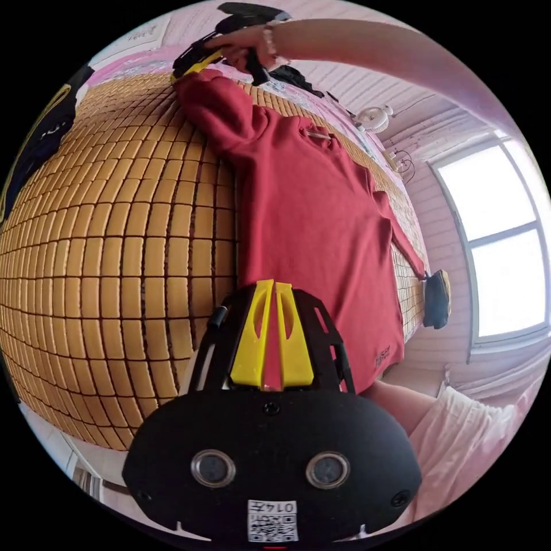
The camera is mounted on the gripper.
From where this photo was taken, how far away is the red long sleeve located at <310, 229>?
26cm.
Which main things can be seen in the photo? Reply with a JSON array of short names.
["red long-sleeved garment", "tan tiled mat", "black and yellow gripper", "QR code label", "person's arm", "window", "white fan-like object", "dark fabric"]
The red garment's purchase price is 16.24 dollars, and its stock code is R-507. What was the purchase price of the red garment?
16.24 dollars
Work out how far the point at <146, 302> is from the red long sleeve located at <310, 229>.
25cm.
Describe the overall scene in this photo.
A fisheye view from a gripper shows a garment spread out on a mat of tan rectangular tiles. A person's arm reaches in at the top, near another black and yellow gripper. The room has pale pinkish walls and a bright window on the right.
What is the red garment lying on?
The red garment is lying on the tan tiled mat.
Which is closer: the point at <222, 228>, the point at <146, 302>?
The point at <146, 302>.
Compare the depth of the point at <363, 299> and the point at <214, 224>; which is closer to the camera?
The point at <214, 224>.
